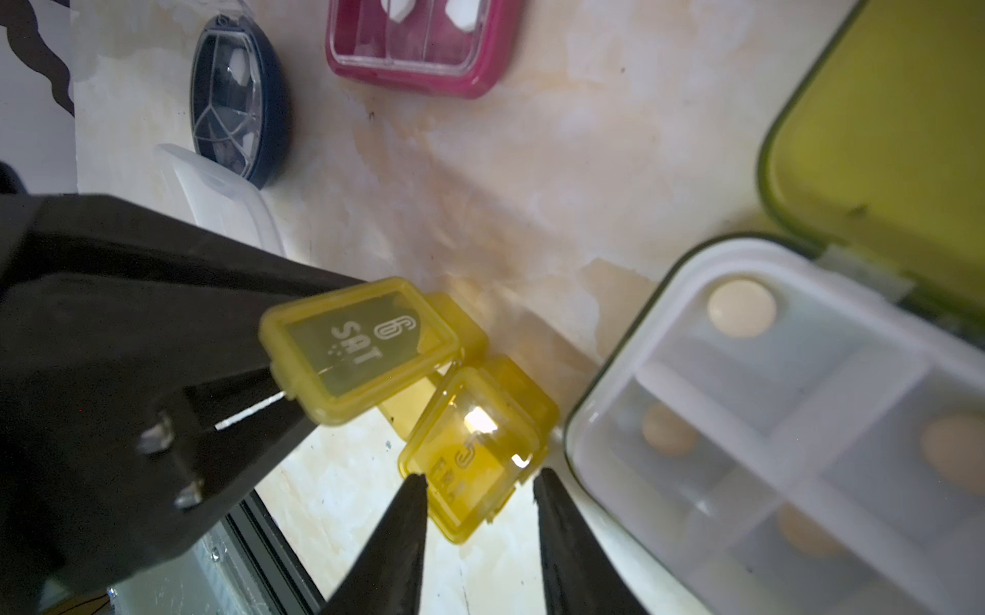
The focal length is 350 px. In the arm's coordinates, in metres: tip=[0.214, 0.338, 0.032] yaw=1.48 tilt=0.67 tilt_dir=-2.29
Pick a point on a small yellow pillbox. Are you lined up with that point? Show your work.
Small yellow pillbox: at (475, 464)
Going straight down, the gripper lands at: (485, 497)
Offset right in the picture ≈ -0.002 m
Offset up in the picture ≈ 0.010 m
Picture right, in the arm's axes = (cos(yaw), sin(yaw)) = (cos(1.48), sin(1.48)) = (0.091, 0.996)
Picture up, in the arm's axes = (-sin(yaw), cos(yaw)) = (-0.996, 0.091)
Move = offset right × picture right + offset up × picture up = -0.002 × (0.091, 0.996) + 0.010 × (-0.996, 0.091) = (-0.010, -0.001) m
Target = tip + move = (0.214, 0.338) + (-0.010, -0.001) = (0.204, 0.337) m
Length of the move = √((-0.010)² + (-0.001)²) = 0.010 m
Lined up (within 0.02 m)? 0.010 < 0.02, so yes
